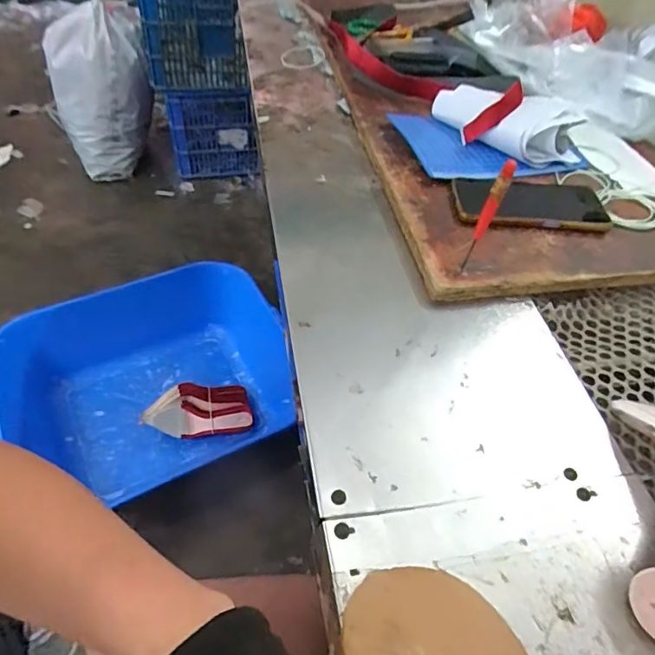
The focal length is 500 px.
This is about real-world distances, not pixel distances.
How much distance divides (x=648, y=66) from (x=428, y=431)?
2.099 ft

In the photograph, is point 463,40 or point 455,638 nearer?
point 455,638

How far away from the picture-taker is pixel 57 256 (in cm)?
152.4

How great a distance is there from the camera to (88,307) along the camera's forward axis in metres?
1.172

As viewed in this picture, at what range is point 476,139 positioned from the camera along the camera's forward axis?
2.012 ft

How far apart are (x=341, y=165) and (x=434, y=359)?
0.303m

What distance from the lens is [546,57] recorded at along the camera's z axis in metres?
0.726

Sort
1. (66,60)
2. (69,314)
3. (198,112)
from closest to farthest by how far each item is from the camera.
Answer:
1. (69,314)
2. (66,60)
3. (198,112)

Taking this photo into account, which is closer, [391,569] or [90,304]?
[391,569]

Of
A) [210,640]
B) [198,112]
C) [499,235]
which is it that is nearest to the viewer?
[210,640]

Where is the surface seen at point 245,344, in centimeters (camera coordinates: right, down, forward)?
(-20.6, 4.2, 126.7)

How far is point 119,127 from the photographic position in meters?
1.670

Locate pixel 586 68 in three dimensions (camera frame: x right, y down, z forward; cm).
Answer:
(36.3, -36.3, 70.6)

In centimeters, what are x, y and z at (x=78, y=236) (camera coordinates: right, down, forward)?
(-76.8, -27.9, 155.7)

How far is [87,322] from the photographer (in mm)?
1186

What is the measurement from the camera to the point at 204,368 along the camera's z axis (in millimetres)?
1289

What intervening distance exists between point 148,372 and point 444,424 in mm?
1031

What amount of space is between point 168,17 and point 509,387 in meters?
1.625

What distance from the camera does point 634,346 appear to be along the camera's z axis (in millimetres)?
476

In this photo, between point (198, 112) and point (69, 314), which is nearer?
point (69, 314)

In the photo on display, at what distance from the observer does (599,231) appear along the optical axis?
1.755ft

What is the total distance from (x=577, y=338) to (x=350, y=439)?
26.1 cm

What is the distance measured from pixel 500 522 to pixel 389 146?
45.1 centimetres
